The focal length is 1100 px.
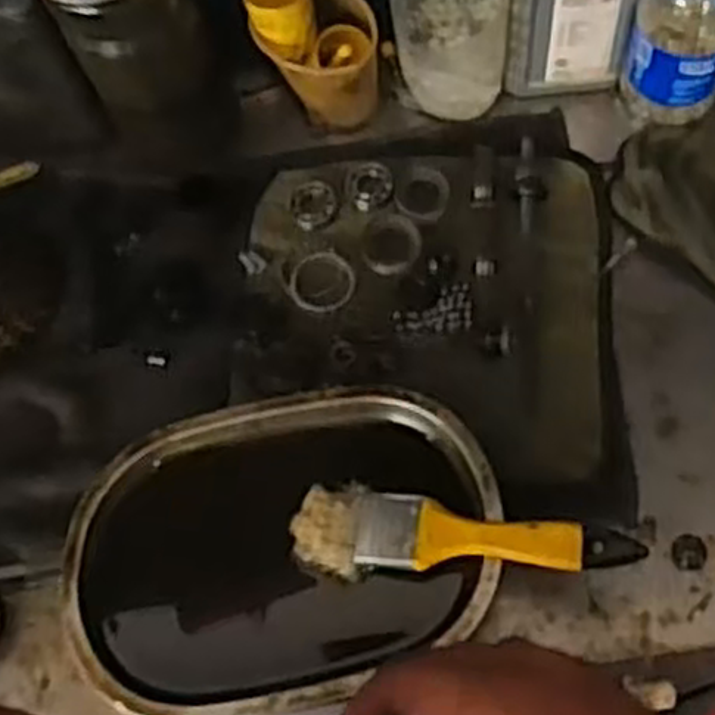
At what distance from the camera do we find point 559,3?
0.640 meters

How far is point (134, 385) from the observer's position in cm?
67.3

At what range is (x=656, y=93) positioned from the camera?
26.31 inches

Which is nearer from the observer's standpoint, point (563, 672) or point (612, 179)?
point (563, 672)

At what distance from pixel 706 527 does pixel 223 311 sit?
0.308m

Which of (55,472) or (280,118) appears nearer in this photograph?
(55,472)

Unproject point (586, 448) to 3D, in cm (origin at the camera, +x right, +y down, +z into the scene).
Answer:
(12.9, 5.2, 62.3)

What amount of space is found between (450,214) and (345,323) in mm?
96

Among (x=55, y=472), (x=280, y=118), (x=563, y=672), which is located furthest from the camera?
(x=280, y=118)

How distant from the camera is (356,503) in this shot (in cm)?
59.4

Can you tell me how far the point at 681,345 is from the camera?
64.6cm

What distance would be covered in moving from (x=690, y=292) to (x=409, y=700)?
1.145 feet

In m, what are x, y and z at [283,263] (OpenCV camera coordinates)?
(-0.045, -0.059, 0.688)

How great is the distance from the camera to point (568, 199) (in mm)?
682

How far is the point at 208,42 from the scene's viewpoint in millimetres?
682

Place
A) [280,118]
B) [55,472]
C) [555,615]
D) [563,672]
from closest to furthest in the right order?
[563,672]
[555,615]
[55,472]
[280,118]

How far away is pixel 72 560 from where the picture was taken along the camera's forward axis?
60.8 cm

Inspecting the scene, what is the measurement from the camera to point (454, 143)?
709 millimetres

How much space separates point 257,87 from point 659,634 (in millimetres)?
451

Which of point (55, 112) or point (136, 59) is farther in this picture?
point (55, 112)

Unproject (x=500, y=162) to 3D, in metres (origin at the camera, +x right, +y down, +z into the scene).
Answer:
(0.091, -0.124, 0.693)

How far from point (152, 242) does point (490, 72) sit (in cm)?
23.7

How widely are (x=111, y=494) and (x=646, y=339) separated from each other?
313mm
